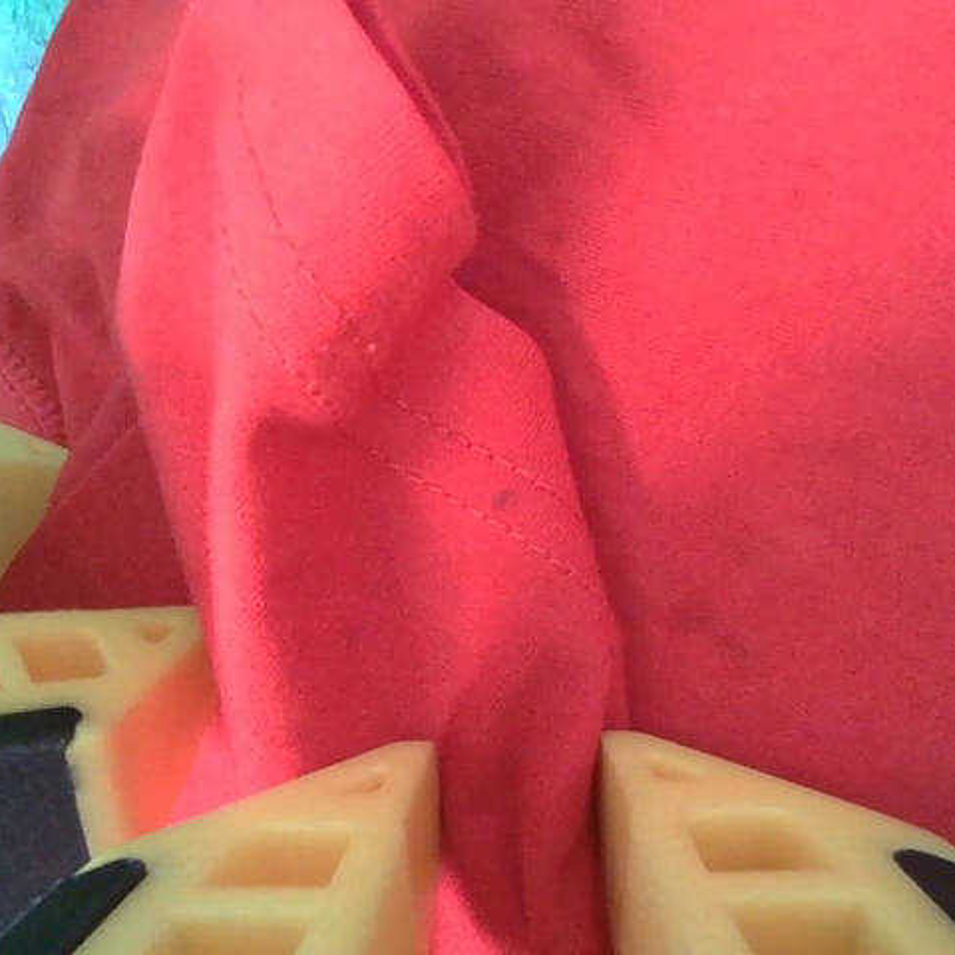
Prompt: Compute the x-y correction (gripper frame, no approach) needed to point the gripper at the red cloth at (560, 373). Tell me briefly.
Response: It's 0.5 centimeters to the right and 4.4 centimeters up.

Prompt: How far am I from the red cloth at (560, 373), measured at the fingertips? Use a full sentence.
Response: The distance from the fingertips to the red cloth at (560, 373) is 4.8 centimeters.

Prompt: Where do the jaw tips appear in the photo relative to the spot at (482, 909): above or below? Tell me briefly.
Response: In the photo, the jaw tips are above the spot at (482, 909).

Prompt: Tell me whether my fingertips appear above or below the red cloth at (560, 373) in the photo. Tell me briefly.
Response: In the photo, the fingertips are below the red cloth at (560, 373).

